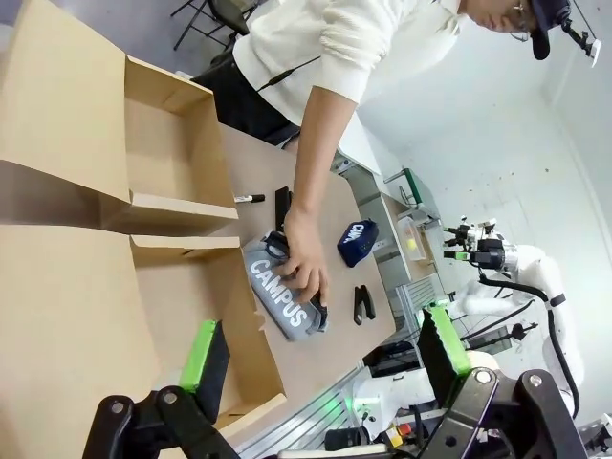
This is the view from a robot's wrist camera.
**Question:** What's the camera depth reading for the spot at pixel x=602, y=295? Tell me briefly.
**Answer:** Roughly 2.548 m from the viewpoint.

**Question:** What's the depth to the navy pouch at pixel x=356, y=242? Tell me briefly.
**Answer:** 0.980 m, roughly.

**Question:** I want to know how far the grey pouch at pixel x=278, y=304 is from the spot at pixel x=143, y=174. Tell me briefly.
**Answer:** That's roughly 0.337 m.

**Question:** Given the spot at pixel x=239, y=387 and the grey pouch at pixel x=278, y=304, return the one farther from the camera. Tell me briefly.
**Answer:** the grey pouch at pixel x=278, y=304

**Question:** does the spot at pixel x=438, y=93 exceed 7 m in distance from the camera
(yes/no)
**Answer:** no

